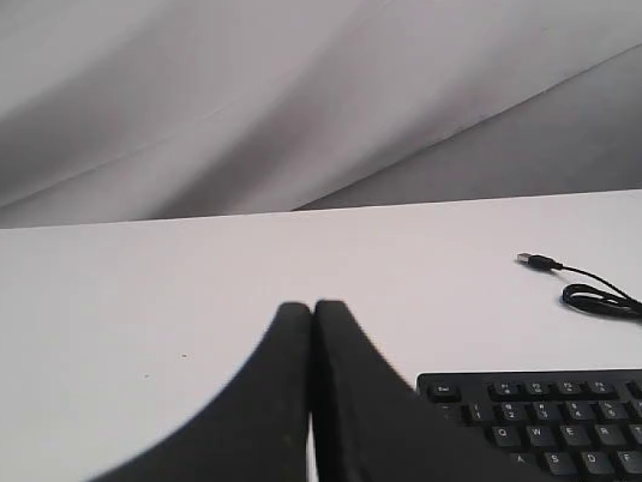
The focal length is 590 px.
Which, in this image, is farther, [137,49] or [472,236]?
[137,49]

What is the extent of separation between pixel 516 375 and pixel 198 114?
1.638ft

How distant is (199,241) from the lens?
1.979 ft

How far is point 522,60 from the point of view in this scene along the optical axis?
28.99 inches

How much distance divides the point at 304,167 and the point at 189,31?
0.773 feet

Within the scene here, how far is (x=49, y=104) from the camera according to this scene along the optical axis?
2.239 ft

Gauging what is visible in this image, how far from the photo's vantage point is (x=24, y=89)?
2.193ft

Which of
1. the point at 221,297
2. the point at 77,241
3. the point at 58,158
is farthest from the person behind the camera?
the point at 58,158

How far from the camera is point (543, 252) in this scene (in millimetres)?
551

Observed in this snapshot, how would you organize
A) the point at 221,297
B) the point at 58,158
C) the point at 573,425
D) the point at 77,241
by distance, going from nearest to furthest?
1. the point at 573,425
2. the point at 221,297
3. the point at 77,241
4. the point at 58,158

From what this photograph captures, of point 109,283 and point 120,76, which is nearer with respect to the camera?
point 109,283

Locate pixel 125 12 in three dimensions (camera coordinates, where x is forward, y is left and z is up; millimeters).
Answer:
(629, 212, 248)

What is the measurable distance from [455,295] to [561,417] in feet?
0.520

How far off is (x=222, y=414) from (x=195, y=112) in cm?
68.3

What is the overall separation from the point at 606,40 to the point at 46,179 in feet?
2.365

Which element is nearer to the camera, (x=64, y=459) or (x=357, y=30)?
(x=64, y=459)

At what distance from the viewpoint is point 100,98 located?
2.254ft

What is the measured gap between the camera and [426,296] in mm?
500

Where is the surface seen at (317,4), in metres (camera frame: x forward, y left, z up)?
(0.654, 0.004, 0.267)

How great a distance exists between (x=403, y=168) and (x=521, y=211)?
0.796 feet

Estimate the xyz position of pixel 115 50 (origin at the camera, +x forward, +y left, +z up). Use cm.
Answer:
(65.4, 23.1, 21.4)

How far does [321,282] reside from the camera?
529 millimetres

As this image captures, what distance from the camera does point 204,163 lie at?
76.1 centimetres
